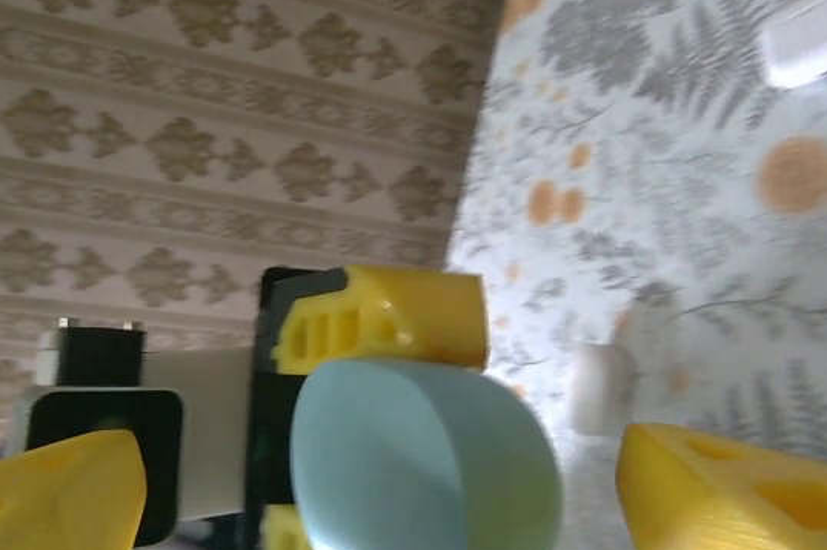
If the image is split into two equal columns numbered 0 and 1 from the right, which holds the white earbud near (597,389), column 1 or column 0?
Column 0
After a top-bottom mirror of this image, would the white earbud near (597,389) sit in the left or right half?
Right
